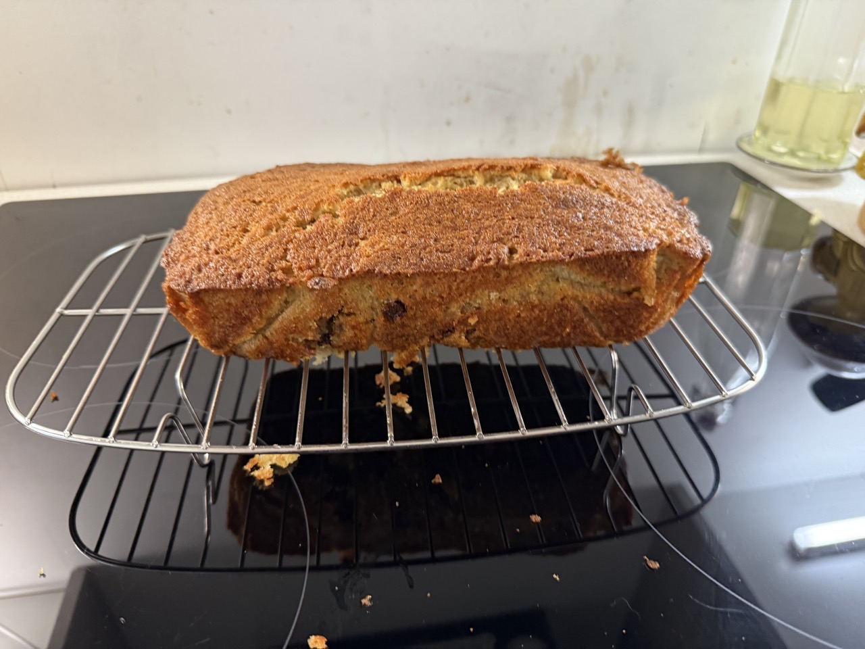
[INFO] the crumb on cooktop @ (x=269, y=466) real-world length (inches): 0.9
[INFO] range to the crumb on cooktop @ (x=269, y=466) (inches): 12.1
